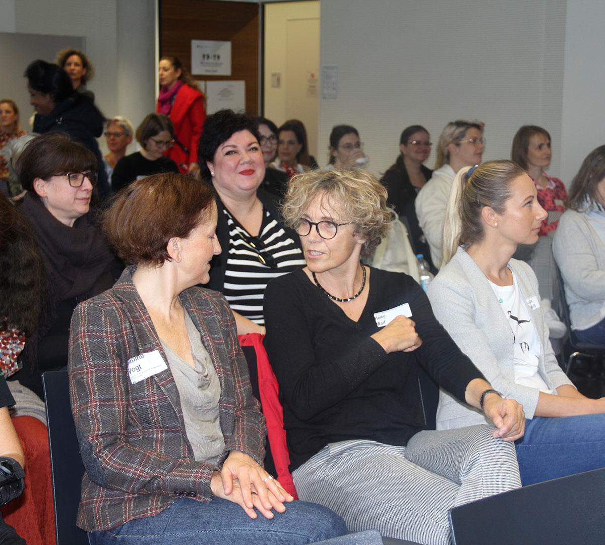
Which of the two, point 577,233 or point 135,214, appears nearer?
point 135,214

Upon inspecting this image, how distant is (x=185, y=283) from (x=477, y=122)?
12.6ft

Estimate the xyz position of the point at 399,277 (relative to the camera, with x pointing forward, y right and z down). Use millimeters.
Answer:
(2322, 309, 17)

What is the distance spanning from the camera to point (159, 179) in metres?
1.89

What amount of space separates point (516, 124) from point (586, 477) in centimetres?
529

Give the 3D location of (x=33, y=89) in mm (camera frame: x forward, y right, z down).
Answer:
(4973, -1846, -1252)

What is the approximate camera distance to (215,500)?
1687 mm

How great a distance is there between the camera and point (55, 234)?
292 cm

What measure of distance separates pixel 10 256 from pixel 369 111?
5.10 metres

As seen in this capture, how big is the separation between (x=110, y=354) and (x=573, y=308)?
2.68m

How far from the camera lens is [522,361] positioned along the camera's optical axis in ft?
8.10

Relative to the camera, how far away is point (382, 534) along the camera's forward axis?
5.77 ft

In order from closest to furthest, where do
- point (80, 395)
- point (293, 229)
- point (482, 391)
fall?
point (80, 395) → point (482, 391) → point (293, 229)

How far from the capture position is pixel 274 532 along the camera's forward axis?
1.60m

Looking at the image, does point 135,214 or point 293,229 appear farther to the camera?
point 293,229

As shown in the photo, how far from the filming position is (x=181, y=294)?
2014mm

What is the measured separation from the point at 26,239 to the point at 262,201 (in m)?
1.09

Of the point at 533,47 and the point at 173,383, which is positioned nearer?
the point at 173,383

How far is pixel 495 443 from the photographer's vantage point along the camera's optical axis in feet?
6.37

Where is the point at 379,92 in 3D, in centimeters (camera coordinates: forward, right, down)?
(685, 73, -170)

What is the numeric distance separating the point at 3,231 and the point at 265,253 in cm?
117

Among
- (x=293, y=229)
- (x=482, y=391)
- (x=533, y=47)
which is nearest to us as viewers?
(x=482, y=391)

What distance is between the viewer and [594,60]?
226 inches
